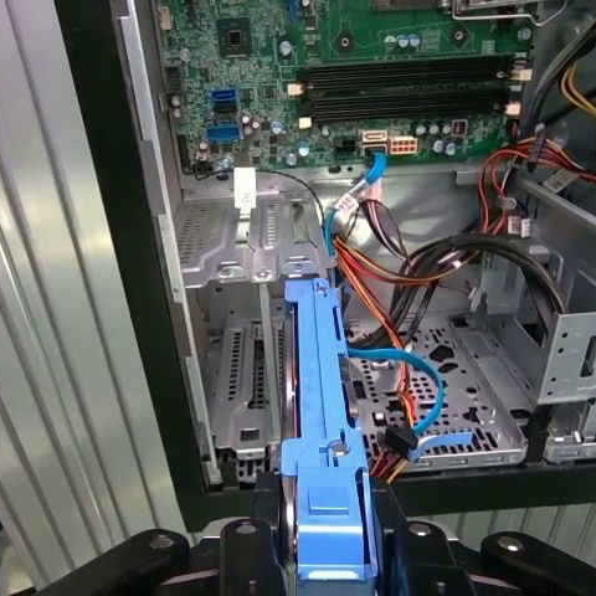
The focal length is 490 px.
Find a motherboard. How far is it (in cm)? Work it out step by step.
Location: (279, 83)
Endpoints: (167, 86), (520, 86)
Size in pixels = 520 - 167 = 353 px
Real size ~ 23.8 cm
Distance = focal length * real size / size in pixels = 490 * 23.8 / 353 = 33.0 cm
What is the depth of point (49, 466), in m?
0.522
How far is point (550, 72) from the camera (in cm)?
32.7
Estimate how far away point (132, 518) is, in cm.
57.3
